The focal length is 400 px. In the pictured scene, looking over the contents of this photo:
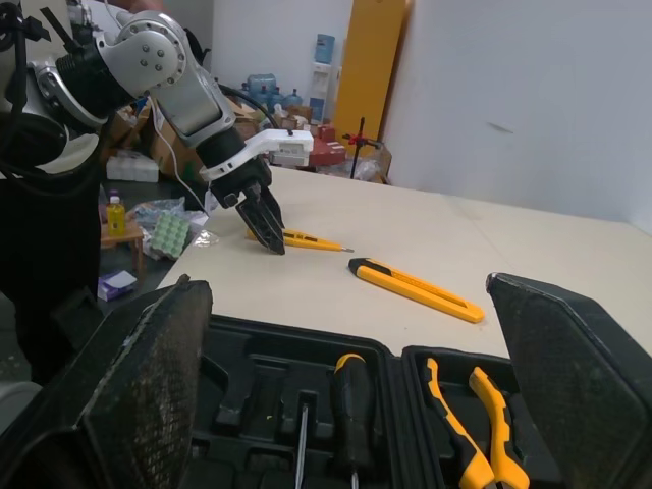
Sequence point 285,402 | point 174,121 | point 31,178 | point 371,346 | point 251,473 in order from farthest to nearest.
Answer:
point 174,121
point 31,178
point 371,346
point 285,402
point 251,473

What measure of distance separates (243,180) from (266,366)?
0.209 meters

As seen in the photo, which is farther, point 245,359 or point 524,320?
point 245,359

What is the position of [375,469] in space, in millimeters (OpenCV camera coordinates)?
(26, 114, 202)

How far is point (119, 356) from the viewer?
0.197ft

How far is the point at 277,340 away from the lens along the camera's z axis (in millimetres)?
278

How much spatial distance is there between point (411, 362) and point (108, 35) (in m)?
0.355

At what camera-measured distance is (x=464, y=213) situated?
685 mm

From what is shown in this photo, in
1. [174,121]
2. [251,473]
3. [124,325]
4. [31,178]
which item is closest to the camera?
[124,325]

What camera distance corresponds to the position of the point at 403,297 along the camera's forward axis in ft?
1.326

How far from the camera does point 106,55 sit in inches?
12.53

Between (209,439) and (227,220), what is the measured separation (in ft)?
1.052

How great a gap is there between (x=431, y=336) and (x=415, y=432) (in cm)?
14.3

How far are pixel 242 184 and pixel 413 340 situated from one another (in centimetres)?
22.7

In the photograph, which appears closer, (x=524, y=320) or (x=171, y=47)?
(x=524, y=320)

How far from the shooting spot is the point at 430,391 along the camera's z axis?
0.246m

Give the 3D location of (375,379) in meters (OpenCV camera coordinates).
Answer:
(0.033, 0.086, 0.257)

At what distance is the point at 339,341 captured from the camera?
11.02 inches

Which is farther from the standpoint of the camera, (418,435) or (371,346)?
(371,346)

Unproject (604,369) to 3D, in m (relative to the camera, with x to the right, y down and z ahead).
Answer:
(0.043, 0.019, 0.060)

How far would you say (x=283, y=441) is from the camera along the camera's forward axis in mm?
217

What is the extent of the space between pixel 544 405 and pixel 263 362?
22.0 cm

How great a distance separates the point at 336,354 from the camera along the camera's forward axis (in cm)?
28.0
